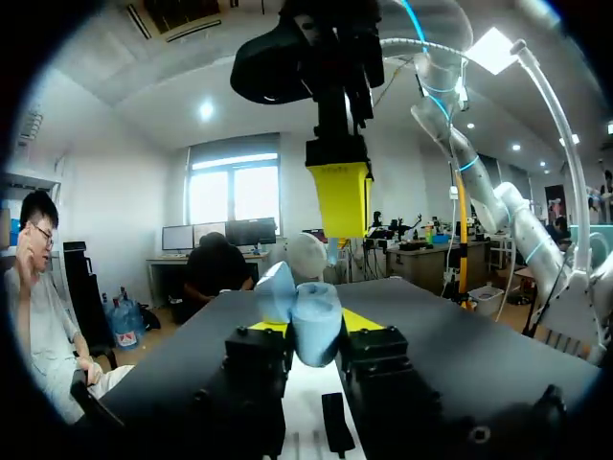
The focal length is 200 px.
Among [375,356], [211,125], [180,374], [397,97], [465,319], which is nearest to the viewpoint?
[375,356]

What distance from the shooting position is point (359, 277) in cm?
262.2

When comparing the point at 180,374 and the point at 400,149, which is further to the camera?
the point at 400,149

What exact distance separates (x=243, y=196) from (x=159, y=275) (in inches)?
68.47

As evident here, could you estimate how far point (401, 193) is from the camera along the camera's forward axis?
283.2cm

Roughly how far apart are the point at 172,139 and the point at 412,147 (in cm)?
381.3

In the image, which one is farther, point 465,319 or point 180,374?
point 465,319

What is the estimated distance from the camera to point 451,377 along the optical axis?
0.556ft

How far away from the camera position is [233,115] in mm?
2148

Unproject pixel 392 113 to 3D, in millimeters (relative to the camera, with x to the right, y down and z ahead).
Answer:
(1106, -1742, 2379)

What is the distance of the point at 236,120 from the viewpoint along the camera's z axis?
226.4 cm

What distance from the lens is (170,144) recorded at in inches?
92.22

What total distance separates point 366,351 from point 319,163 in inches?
3.29

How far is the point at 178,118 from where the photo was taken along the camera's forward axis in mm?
1851

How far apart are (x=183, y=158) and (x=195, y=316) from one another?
3.21 m

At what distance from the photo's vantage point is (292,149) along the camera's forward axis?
9.327 feet

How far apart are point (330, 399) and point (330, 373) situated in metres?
0.09

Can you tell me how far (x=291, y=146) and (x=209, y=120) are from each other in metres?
1.30

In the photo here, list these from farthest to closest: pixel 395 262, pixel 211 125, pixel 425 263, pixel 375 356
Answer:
pixel 211 125 → pixel 395 262 → pixel 425 263 → pixel 375 356

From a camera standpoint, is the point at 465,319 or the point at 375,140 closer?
the point at 465,319

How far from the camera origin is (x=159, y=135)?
2.02m

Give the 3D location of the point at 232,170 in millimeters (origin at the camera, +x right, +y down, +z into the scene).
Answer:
(-1292, -998, 2835)

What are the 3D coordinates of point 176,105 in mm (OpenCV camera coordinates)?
(-1674, -1550, 1622)
